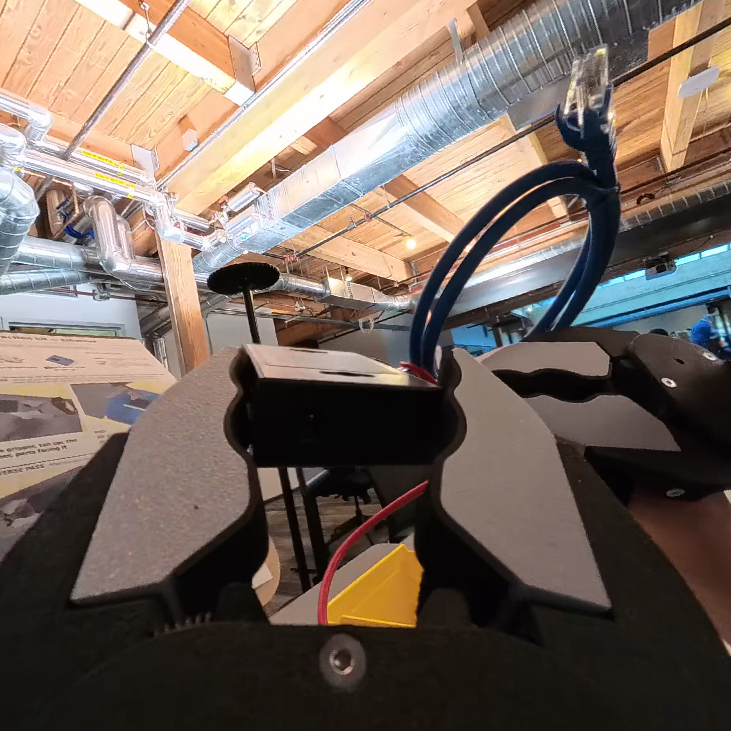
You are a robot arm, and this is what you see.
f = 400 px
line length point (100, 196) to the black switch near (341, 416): 3.85 meters.
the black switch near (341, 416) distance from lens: 0.11 meters.
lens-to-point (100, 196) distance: 3.09 meters.
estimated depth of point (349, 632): 0.05 meters.
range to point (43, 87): 2.54 meters.
